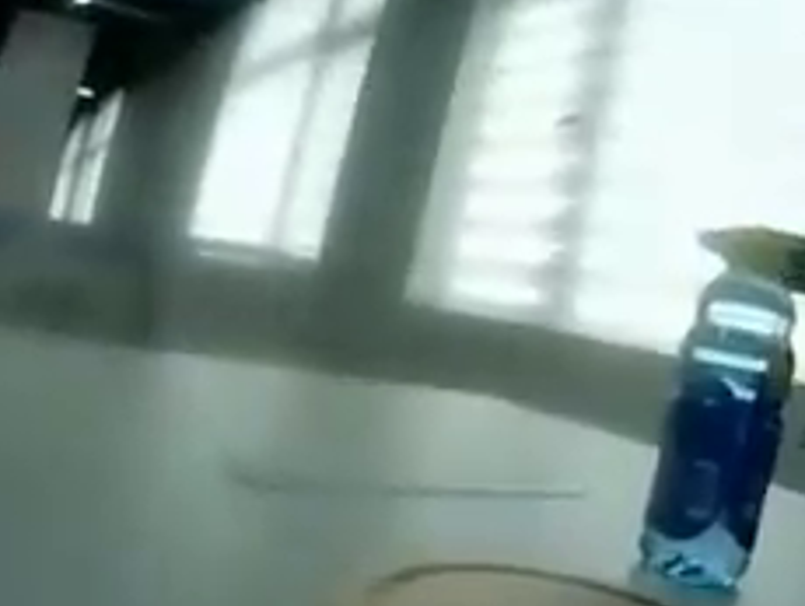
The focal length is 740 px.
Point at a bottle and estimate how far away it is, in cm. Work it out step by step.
Location: (719, 436)
Edges: (665, 418), (778, 443)
Size in the image = √((778 − 665)² + (443 − 418)²) = 116 px
Physical size ≈ 7.1 cm
Depth = focal length × physical size ÷ size in the image = 740 × 7.1 ÷ 116 = 45.3 cm
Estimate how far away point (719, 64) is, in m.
1.64
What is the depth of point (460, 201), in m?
2.32
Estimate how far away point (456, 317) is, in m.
2.27
